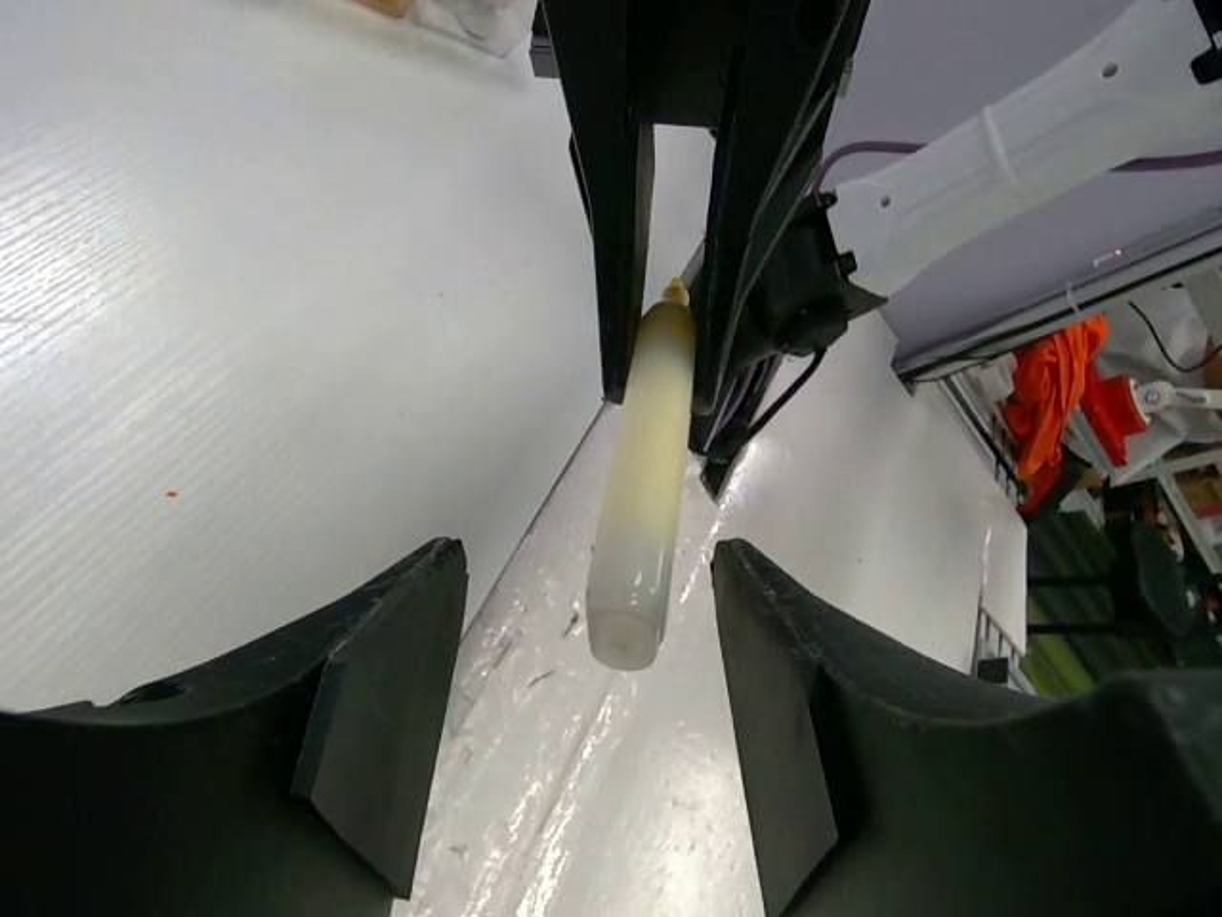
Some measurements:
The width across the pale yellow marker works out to 13 mm.
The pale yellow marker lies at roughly 128 mm from the camera.
